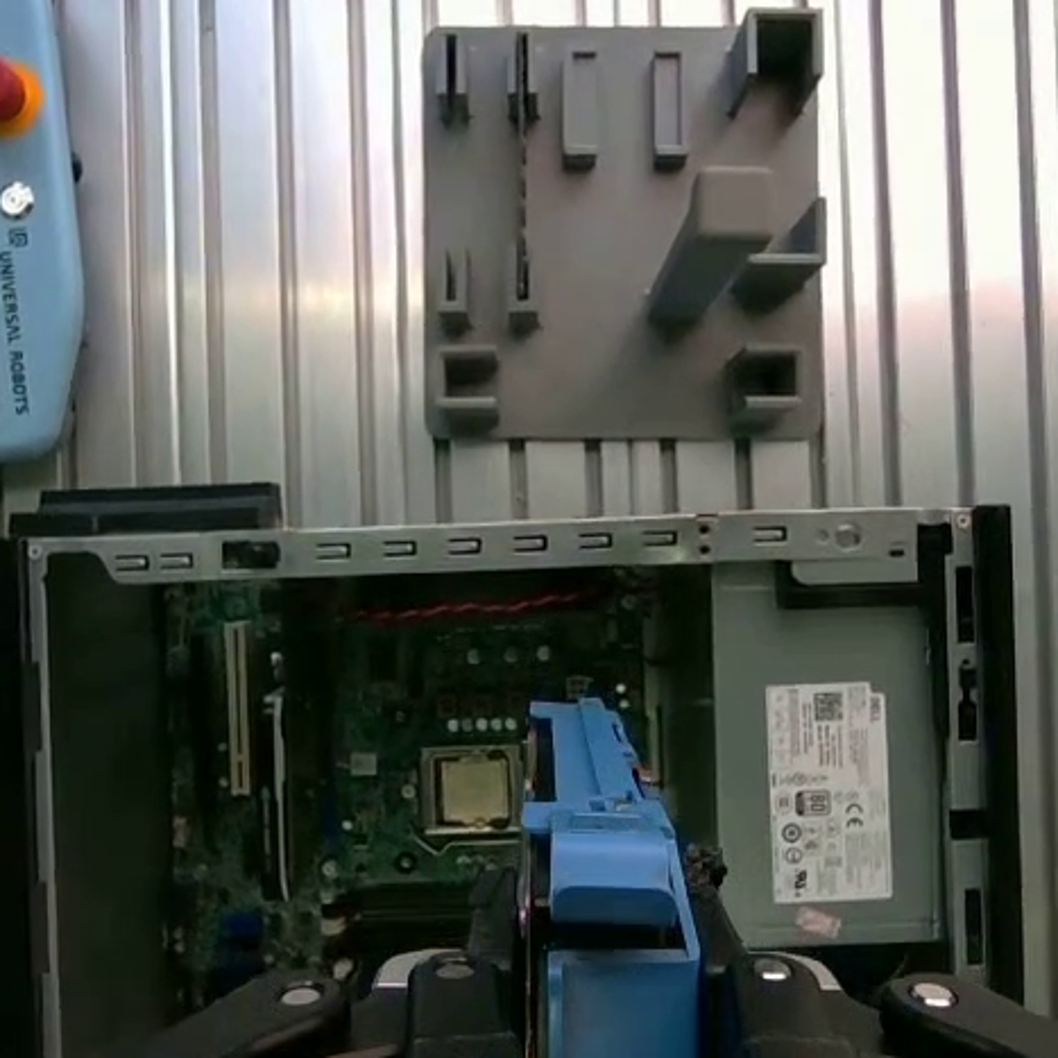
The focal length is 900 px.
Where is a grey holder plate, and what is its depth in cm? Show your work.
Position in the image: (624, 209)
Edges: (427, 228), (824, 225)
Size in pixels = sqrt((824 - 427)^2 + (228 - 225)^2) = 397 px
Physical size ≈ 19.9 cm
Distance from the camera = focal length * physical size / size in pixels = 900 * 19.9 / 397 = 45.1 cm
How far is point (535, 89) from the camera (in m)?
0.445
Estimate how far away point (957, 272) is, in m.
0.476
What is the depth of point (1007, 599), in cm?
30.6
